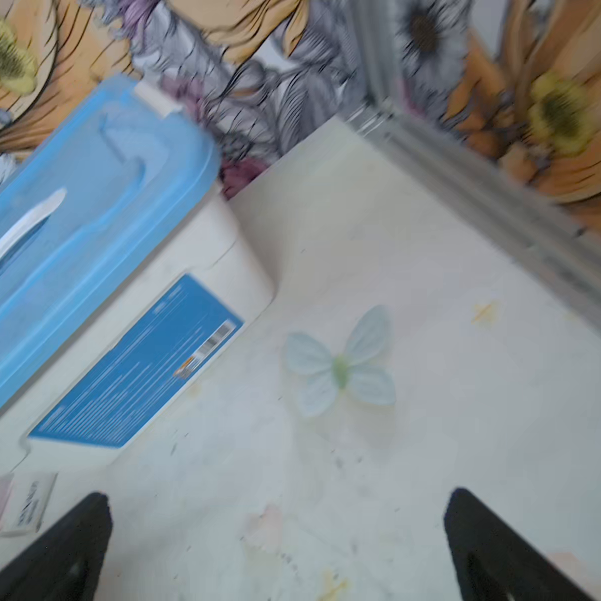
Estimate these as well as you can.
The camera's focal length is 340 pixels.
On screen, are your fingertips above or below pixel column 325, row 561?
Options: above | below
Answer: above
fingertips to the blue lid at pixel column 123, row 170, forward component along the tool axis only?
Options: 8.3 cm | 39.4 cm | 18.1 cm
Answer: 18.1 cm
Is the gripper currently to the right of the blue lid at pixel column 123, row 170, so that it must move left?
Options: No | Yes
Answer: Yes
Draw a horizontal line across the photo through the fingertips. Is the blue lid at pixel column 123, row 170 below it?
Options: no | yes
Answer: no
